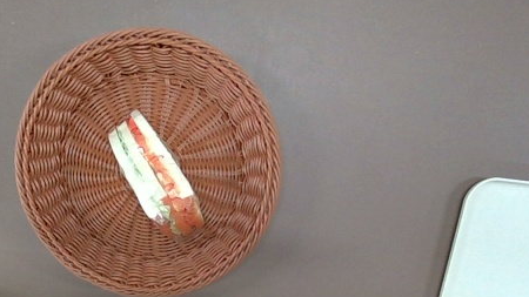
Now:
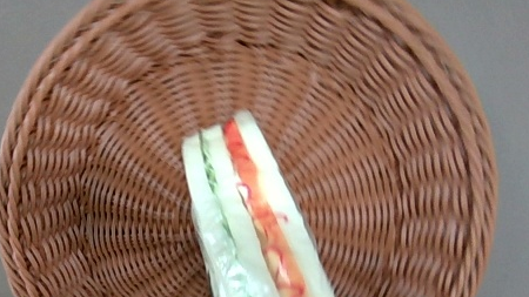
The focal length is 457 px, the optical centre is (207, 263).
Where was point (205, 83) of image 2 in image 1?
[111, 101]
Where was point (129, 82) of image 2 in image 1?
[71, 112]
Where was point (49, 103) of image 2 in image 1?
[33, 135]
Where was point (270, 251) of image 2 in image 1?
[157, 173]
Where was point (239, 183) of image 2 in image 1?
[138, 147]
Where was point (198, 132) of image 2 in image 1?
[114, 128]
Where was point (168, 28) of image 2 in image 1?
[83, 79]
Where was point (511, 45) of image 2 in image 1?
[265, 36]
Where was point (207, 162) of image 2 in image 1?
[122, 142]
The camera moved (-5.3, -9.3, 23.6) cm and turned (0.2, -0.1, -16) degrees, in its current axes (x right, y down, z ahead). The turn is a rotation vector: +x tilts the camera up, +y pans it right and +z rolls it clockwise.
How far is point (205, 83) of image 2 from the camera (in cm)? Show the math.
In image 1: (111, 101)
Lens distortion: small
Without the rotation = (111, 101) rotated by (-0.2, 0.1, 16) degrees = (160, 83)
Parallax in x = 160 - 205 = -45 px
Pixels from centre = 160 - 207 = -47 px
Depth = (focal length · move right - pixels from centre · move ahead) / parallax = (457 · (-5.3) - (-47) · 23.6) / (-45) = (-2422.1 - (-1109.2)) / (-45) = -1312.9 / (-45) = 29.2 cm
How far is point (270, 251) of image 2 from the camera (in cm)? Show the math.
In image 1: (157, 173)
Lens distortion: small
Without the rotation = (157, 173) rotated by (-0.2, 0.1, 16) degrees = (184, 164)
Parallax in y = 164 - 251 = -87 px
Pixels from centre = 164 - 263 = -99 px
Depth = (focal length · move down - pixels from centre · move ahead) / parallax = (457 · (-9.3) - (-99) · 23.6) / (-87) = (-4250.1 - (-2336.4)) / (-87) = -1913.7 / (-87) = 22.0 cm
